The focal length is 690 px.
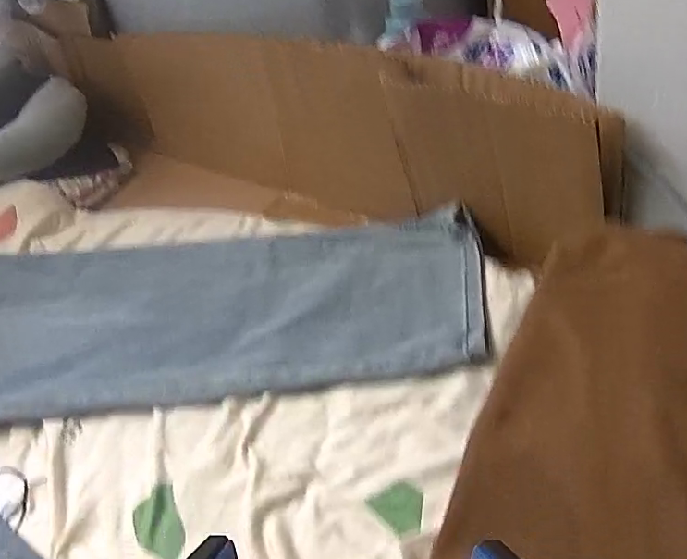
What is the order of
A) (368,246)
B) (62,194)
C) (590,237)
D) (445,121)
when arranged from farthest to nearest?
(62,194) > (368,246) > (445,121) > (590,237)

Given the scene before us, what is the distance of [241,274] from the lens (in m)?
0.766

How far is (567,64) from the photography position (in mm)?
621

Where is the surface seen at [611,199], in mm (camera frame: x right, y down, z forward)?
(243, -79, 595)

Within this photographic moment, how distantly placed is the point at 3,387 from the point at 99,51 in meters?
0.550

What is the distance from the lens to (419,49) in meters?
0.721

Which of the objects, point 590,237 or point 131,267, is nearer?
point 590,237

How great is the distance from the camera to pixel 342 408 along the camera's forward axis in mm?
611

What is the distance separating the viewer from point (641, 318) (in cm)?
47.3

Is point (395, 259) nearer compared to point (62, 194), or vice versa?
point (395, 259)

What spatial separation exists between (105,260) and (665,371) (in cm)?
66.3

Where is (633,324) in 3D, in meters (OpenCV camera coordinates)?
(0.211, 0.028, 0.471)

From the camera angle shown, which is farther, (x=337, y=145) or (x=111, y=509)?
(x=337, y=145)

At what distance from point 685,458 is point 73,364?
0.612 meters

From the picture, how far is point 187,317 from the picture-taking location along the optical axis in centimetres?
73.1

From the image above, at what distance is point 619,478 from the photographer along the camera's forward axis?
404 millimetres

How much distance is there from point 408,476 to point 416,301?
0.657ft

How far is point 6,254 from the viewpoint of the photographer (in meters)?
0.874

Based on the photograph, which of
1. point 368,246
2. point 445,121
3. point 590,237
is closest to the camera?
point 590,237

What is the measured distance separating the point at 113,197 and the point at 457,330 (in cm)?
62.7

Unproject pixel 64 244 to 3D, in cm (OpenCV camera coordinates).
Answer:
(-38.1, -5.8, 89.0)

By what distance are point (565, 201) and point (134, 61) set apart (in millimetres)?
674

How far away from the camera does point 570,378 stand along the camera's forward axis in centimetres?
44.9
